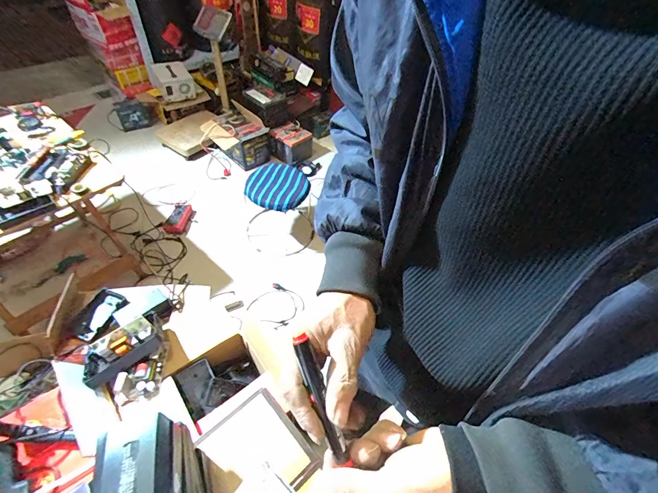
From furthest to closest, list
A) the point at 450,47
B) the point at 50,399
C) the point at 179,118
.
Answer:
the point at 179,118 → the point at 50,399 → the point at 450,47

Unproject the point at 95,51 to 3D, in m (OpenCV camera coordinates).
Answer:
(-1.346, -1.127, 1.943)

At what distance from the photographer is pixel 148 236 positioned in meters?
1.606

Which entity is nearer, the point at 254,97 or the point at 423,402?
the point at 423,402

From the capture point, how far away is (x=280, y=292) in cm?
151.5

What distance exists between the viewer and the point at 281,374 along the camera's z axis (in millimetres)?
1042

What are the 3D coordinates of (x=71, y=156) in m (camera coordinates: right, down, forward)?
(-0.830, -0.289, 1.087)

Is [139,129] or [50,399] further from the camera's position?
[139,129]

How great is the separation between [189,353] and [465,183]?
1.215 m

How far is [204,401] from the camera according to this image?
3.205 ft

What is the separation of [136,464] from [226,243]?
138.3 centimetres

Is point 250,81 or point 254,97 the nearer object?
point 254,97

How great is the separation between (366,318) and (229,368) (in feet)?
3.055

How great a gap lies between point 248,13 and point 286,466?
2637mm

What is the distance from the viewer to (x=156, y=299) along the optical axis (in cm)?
111.8

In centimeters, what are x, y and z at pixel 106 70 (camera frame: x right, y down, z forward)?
(-132.1, -104.5, 200.2)

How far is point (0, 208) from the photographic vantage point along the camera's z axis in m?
0.932

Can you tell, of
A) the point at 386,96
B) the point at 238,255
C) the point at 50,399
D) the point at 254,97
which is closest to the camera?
the point at 386,96

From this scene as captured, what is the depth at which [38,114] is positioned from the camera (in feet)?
3.949

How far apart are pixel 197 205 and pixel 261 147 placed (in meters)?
0.537

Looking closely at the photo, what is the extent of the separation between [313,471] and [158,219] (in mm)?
1506

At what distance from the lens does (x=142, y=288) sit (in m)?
1.137

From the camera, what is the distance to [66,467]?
0.837 metres
